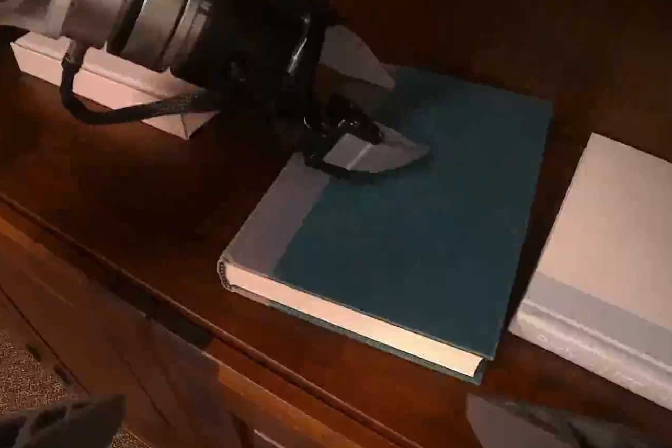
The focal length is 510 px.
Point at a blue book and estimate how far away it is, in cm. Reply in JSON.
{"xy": [403, 258], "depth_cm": 29.0}
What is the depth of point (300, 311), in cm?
29.5
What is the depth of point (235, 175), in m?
0.39
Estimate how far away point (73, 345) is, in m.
0.56
